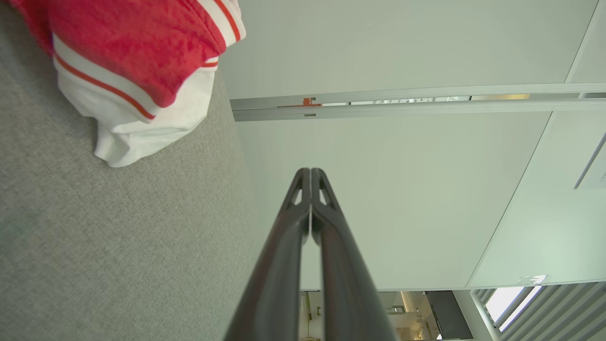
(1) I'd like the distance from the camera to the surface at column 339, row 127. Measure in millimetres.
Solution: 731 mm.
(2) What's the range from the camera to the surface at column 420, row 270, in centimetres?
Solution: 108.3 cm.
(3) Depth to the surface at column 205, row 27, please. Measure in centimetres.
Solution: 12.3 cm.
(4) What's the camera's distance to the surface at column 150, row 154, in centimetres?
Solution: 19.5 cm.
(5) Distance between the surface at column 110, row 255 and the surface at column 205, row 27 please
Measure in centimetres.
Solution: 16.3 cm.
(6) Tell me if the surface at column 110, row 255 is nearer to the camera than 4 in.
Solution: No.
